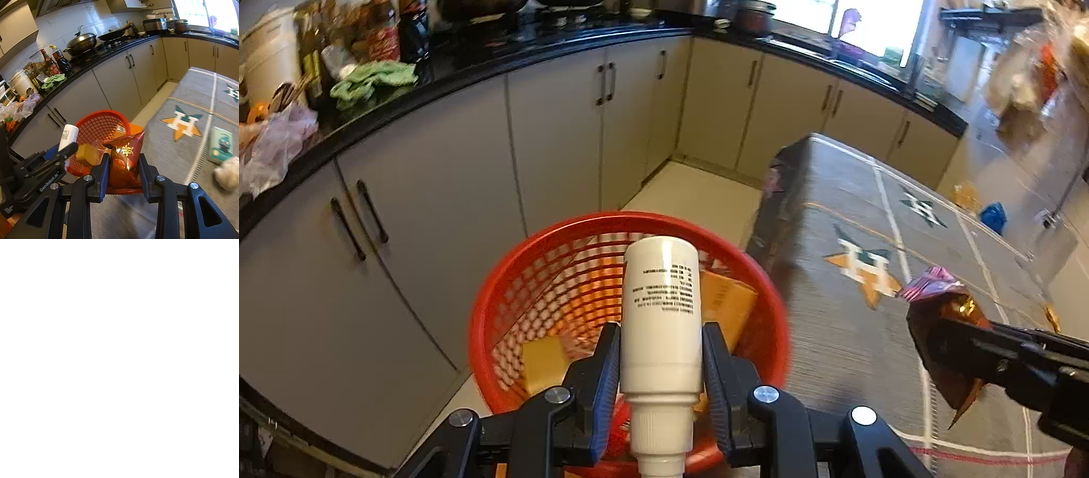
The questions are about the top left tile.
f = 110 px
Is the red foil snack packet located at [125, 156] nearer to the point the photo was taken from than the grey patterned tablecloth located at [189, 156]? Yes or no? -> yes
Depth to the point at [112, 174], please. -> Roughly 0.100 meters.
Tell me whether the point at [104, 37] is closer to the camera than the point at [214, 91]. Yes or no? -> no
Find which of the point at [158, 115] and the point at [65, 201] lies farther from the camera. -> It's the point at [158, 115].
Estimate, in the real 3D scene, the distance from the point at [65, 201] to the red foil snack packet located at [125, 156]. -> Estimated: 0.070 meters.
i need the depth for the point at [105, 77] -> 0.837 meters.
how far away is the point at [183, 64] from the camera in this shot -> Maybe 1.228 meters.
